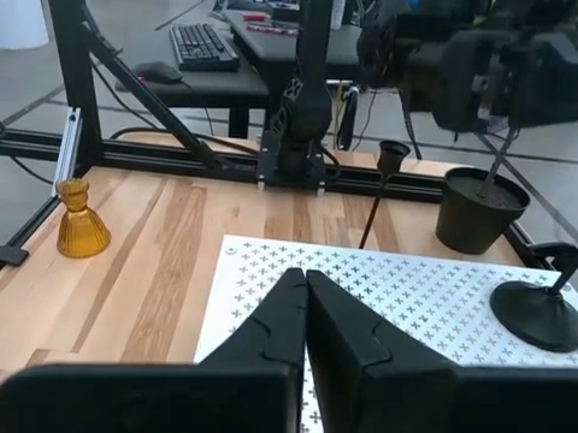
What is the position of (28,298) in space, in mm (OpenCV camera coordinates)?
(-299, 95, 433)

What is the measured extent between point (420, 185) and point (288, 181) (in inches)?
10.06

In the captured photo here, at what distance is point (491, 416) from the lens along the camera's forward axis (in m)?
0.037

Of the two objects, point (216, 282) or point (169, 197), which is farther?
point (169, 197)

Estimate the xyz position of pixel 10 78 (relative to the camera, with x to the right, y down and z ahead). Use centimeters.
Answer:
(-243.7, -120.7, 329.7)

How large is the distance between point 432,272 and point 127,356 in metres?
0.312

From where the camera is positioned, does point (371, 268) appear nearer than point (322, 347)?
No

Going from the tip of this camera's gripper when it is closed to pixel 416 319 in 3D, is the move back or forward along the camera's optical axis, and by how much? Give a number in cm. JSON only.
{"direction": "forward", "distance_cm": 19.6}

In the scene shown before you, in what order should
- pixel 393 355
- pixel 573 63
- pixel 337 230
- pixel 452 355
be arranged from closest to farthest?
pixel 393 355 → pixel 573 63 → pixel 452 355 → pixel 337 230

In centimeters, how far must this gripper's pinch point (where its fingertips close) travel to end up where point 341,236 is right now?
51.1

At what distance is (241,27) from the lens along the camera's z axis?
3.711ft

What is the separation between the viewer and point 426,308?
31.7 centimetres

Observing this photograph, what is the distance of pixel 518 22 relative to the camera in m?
0.256

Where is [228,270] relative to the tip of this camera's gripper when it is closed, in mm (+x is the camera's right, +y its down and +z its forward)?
(-56, 25, 214)

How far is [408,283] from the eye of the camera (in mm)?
338

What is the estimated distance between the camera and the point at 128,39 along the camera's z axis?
3.626 feet

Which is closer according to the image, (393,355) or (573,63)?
(393,355)

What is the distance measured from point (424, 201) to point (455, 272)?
395mm

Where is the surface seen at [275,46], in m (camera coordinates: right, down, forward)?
(-0.035, -0.432, 0.995)

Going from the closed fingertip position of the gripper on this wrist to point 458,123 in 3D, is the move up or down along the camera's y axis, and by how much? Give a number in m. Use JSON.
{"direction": "up", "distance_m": 0.081}

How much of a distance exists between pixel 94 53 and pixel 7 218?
28.3 centimetres

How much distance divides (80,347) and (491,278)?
1.339ft

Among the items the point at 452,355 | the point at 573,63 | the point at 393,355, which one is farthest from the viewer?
the point at 452,355

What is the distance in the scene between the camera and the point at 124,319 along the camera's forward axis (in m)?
0.430

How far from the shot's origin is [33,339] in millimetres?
392

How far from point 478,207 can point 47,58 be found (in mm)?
4563

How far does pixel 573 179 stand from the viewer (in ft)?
9.680
